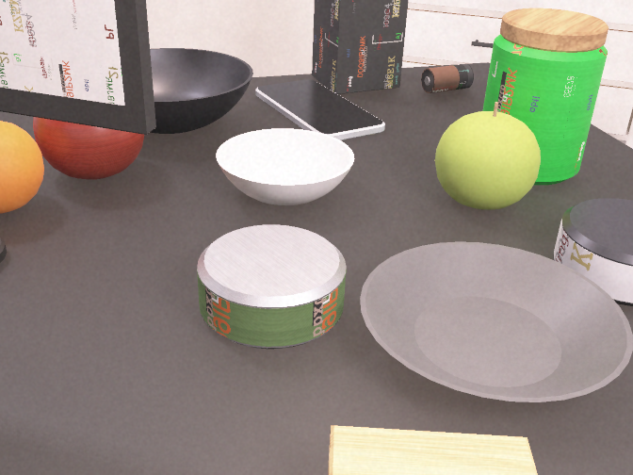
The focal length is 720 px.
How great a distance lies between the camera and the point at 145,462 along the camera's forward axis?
324mm

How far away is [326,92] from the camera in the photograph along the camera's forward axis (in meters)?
0.739

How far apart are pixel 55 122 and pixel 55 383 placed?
22.7cm

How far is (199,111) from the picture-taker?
614 millimetres

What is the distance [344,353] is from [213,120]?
32.0 centimetres

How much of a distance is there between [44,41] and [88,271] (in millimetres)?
197

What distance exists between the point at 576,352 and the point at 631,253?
0.081 m

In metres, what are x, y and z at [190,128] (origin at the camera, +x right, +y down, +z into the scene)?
(-0.112, -0.097, 0.640)

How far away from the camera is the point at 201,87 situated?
2.362 ft

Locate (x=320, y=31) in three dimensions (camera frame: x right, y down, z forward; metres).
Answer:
(0.004, -0.218, 0.767)

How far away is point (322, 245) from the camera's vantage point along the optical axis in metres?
0.425

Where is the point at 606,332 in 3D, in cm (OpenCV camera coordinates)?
(15.6, 5.1, 39.2)

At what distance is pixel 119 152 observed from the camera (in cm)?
53.8

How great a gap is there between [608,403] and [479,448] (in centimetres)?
11.2

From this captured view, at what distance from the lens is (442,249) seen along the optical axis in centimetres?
45.2

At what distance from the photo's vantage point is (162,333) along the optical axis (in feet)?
1.328

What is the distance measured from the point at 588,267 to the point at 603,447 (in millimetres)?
133

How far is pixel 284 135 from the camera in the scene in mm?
589
